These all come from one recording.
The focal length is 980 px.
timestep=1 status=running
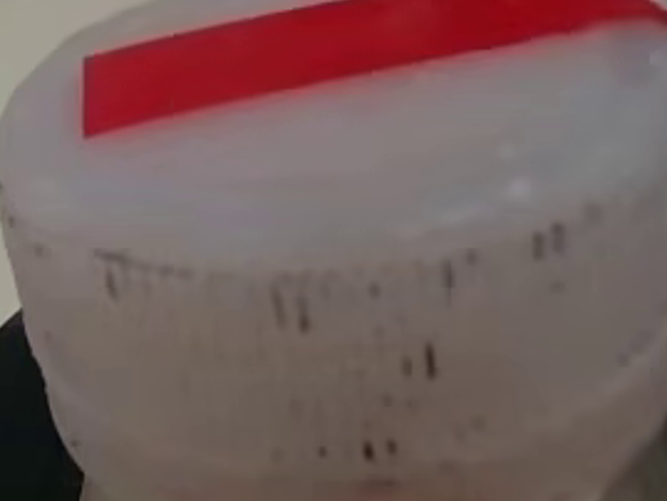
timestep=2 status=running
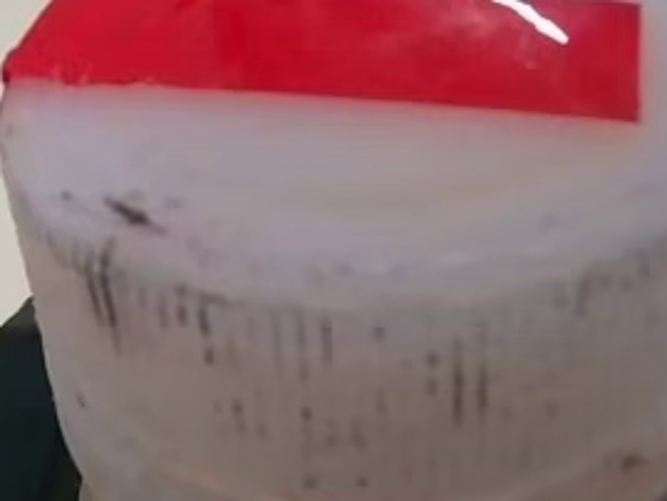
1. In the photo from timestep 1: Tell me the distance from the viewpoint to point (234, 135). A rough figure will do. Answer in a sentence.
The camera sees point (234, 135) at a depth of 2 in.
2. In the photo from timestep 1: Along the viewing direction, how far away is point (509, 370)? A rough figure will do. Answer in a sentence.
The depth of point (509, 370) is 2 in.
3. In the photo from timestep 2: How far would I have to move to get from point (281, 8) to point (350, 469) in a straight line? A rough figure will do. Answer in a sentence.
A straight line from point (281, 8) to point (350, 469) would be 1 in long.
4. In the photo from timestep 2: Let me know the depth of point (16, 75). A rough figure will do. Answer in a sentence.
In camera coordinates, point (16, 75) has a depth of 2 in.
